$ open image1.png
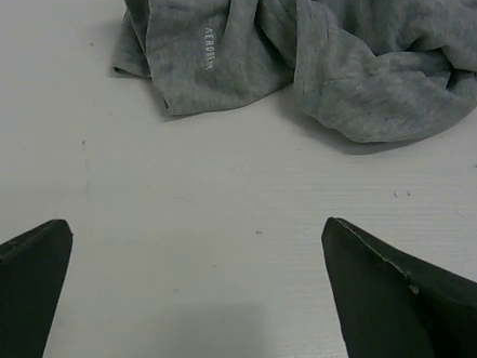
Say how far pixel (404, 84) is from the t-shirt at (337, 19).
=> 0.064 meters
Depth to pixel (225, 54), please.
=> 0.281 meters
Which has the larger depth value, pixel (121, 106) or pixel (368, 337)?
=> pixel (121, 106)
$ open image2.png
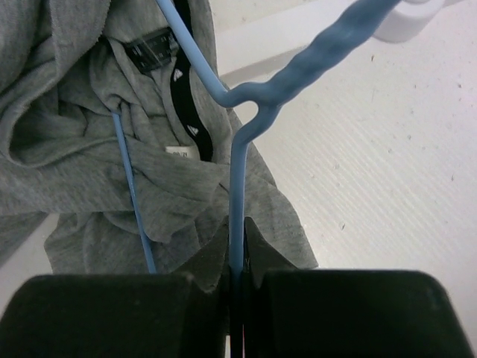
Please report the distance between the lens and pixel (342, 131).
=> 0.203 meters
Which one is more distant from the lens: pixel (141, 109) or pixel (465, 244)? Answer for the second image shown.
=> pixel (465, 244)
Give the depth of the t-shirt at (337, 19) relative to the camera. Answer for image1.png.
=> 0.284 meters
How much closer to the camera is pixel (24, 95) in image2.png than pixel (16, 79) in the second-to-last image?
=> 0.138 meters
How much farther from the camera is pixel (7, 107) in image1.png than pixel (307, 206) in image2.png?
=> 0.078 meters
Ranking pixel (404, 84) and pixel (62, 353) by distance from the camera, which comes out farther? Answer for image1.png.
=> pixel (404, 84)
